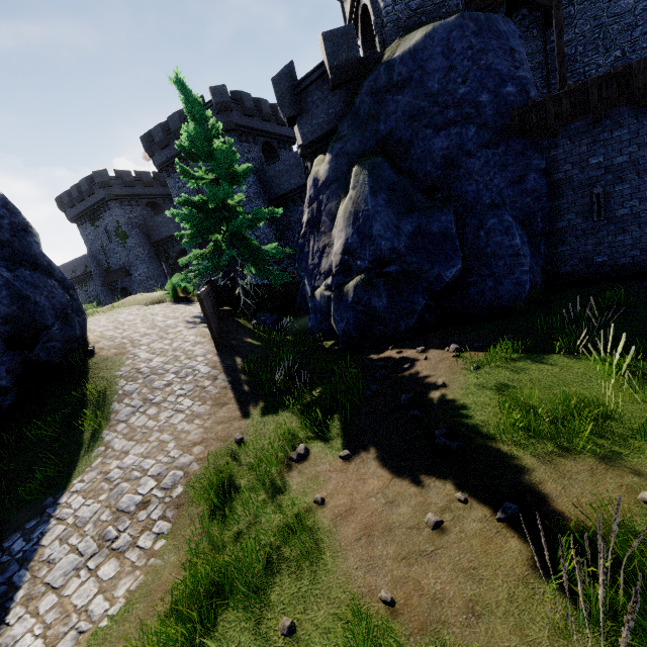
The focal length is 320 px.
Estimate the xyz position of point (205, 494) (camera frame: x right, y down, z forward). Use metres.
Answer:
(-1.92, 2.80, 5.29)

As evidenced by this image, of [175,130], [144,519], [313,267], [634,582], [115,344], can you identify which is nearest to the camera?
[634,582]

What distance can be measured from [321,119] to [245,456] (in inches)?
595

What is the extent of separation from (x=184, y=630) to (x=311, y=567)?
4.79 ft

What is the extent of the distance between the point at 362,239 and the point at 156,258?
126ft

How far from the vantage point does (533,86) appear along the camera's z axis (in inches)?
426

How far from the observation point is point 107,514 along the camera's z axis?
5570 millimetres

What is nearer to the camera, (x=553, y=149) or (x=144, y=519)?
(x=144, y=519)

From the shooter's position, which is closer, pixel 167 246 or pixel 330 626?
pixel 330 626

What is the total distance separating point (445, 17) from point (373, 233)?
10950 mm

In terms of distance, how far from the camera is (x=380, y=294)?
1041 centimetres

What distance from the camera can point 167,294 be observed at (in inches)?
768

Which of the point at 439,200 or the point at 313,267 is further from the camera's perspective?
the point at 313,267

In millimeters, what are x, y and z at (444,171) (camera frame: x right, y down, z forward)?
(4044, -5093, 10828)

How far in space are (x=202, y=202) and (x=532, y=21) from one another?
16625 millimetres

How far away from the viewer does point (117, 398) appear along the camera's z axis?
29.6ft

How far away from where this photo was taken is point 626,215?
9789mm

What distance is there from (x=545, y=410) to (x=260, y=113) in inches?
1351

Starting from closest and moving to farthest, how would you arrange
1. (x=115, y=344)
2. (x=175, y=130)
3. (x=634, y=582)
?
(x=634, y=582) → (x=115, y=344) → (x=175, y=130)

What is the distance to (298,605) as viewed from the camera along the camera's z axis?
3572 mm

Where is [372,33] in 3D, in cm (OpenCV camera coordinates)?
(254, -1500, 1675)

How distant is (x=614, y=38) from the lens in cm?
1329

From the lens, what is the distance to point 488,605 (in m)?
3.12
